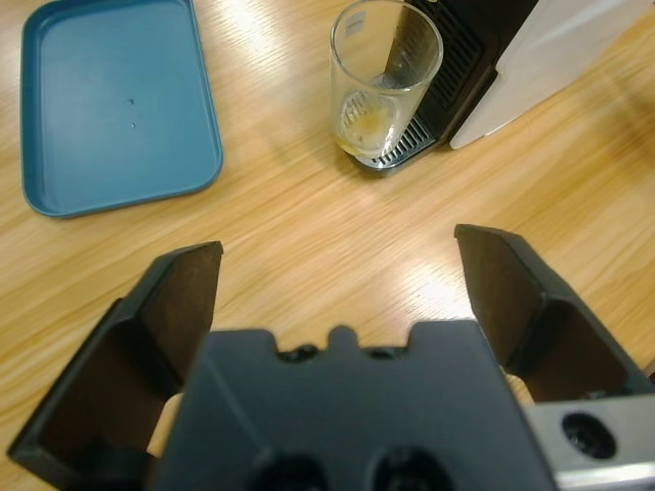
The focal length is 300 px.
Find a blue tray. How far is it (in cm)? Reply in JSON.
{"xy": [119, 128], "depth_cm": 27.4}
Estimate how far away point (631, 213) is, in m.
0.300
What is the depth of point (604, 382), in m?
0.061
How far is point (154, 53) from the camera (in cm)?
29.1
